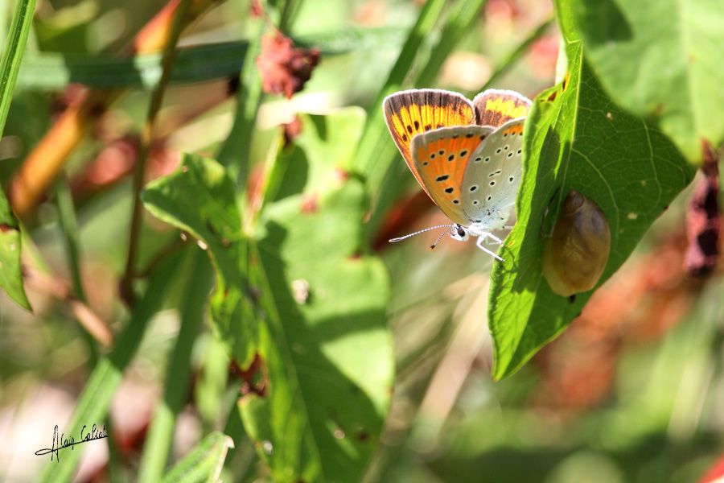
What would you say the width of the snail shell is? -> 7 millimetres.
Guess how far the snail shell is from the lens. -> 138 millimetres.
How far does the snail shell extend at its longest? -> 11 millimetres.
